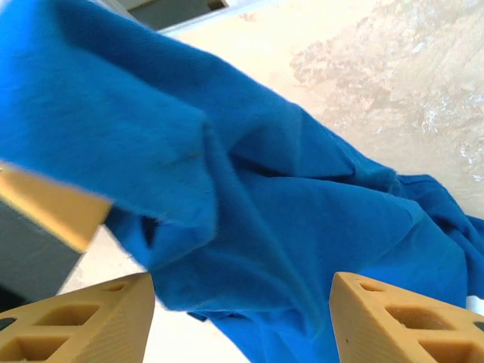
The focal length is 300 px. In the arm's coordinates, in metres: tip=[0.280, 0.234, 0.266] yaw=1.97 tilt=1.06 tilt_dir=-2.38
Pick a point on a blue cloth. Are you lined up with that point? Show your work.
Blue cloth: pixel (246, 203)
Where the gripper would land if lowered straight down: (272, 294)
Offset right in the picture ≈ 0.005 m, ignoring height (the point only appears left of the landing spot because of the viewpoint)
Offset up in the picture ≈ 0.025 m
Picture right, in the arm's axes = (cos(yaw), sin(yaw)) = (cos(1.97), sin(1.97)) = (-0.389, 0.921)
Picture up, in the arm's axes = (-sin(yaw), cos(yaw)) = (-0.921, -0.389)
Move = offset right * picture right + offset up * picture up = 0.005 * (-0.389, 0.921) + 0.025 * (-0.921, -0.389) = (-0.025, -0.005) m
Target = tip + move = (0.280, 0.234) + (-0.025, -0.005) = (0.255, 0.229) m
Distance to move = sqrt((-0.025)^2 + (-0.005)^2) = 0.025 m
Lined up (within 0.02 m)? 0.025 >= 0.02, so no
